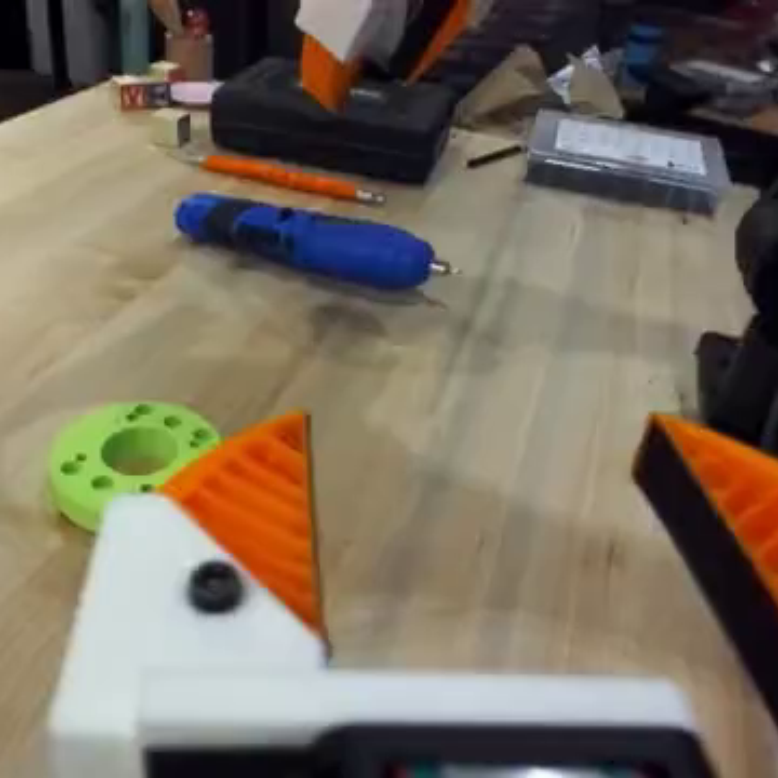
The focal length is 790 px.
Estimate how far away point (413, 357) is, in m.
0.53
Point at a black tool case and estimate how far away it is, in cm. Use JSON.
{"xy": [381, 139], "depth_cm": 76.6}
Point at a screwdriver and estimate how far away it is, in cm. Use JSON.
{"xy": [349, 249], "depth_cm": 58.2}
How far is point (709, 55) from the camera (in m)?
1.58
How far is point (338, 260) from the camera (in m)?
0.59
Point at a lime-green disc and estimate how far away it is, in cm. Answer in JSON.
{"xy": [122, 450], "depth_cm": 41.1}
